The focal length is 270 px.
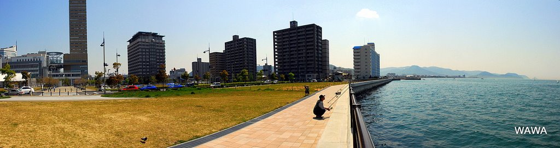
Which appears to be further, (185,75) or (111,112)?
(185,75)

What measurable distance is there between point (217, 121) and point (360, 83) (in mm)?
54870

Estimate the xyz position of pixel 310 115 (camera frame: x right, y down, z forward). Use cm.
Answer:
(146, 201, 1277)

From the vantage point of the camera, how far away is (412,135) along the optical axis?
1455cm

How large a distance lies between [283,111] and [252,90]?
92.7ft

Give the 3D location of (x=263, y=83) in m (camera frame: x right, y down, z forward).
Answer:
(-4.74, 2.81, 78.06)

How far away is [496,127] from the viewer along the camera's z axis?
53.4ft

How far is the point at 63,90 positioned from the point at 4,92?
25908mm

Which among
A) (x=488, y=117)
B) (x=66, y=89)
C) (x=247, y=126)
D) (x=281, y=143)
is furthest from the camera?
(x=66, y=89)

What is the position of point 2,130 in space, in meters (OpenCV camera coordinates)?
(-9.42, 1.90, 9.02)

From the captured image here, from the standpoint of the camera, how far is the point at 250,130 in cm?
961

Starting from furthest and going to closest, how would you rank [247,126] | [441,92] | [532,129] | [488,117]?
[441,92] → [488,117] → [532,129] → [247,126]

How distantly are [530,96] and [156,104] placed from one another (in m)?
52.8

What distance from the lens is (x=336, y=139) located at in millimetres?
7770

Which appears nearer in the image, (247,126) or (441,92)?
(247,126)

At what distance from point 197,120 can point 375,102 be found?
2769 centimetres

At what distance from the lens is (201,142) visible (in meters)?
7.92

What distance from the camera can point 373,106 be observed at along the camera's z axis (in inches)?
1155

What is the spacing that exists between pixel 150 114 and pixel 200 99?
10792mm

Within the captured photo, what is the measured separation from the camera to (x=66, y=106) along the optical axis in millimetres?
16938

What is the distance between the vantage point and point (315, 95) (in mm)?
27875

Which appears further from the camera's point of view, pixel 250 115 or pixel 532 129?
pixel 532 129

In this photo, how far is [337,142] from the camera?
7.46 metres
